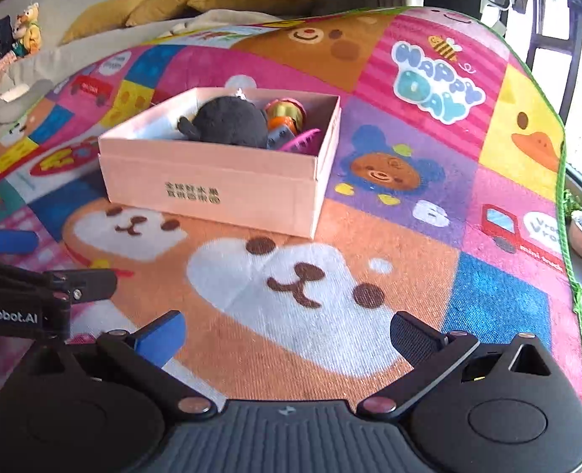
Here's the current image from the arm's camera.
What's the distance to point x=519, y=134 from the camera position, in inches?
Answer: 13.8
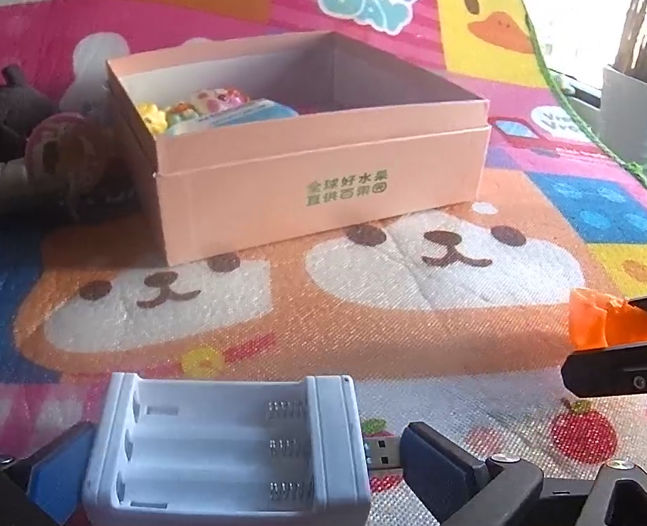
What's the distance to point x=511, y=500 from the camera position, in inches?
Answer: 3.2
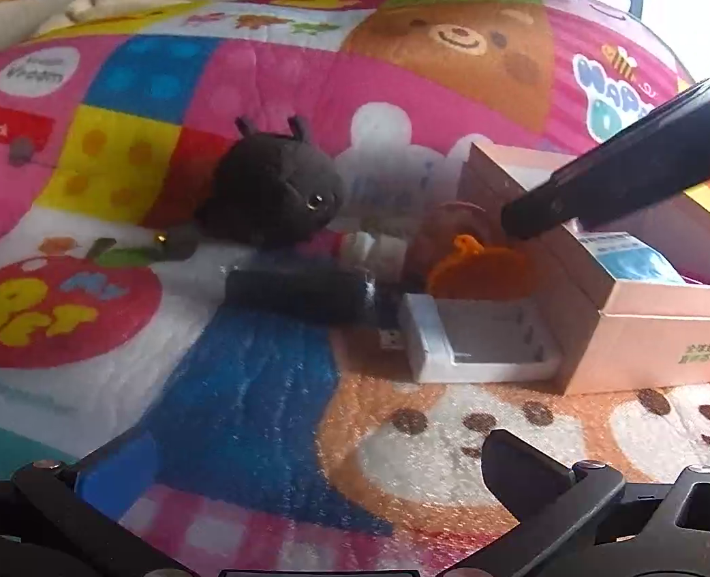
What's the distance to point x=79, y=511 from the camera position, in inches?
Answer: 2.8
